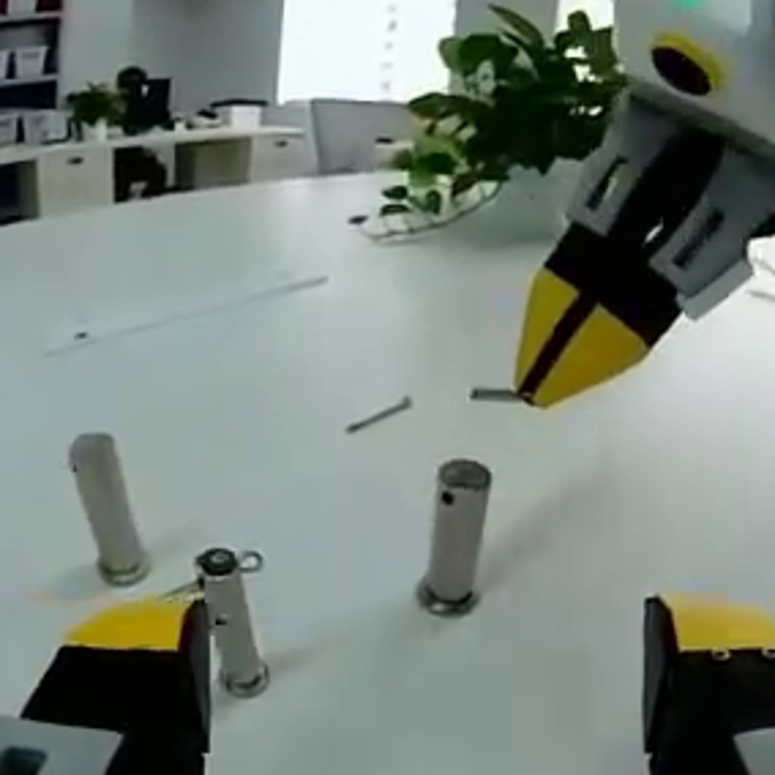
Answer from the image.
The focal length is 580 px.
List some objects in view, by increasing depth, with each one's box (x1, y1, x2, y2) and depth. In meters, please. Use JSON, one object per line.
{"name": "silver metal cylinder", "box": [196, 549, 270, 696], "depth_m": 0.170}
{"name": "silver metal cylinder", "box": [68, 434, 150, 587], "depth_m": 0.188}
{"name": "silver metal cylinder", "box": [418, 458, 491, 617], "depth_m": 0.194}
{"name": "green potted plant", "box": [379, 5, 625, 235], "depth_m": 0.765}

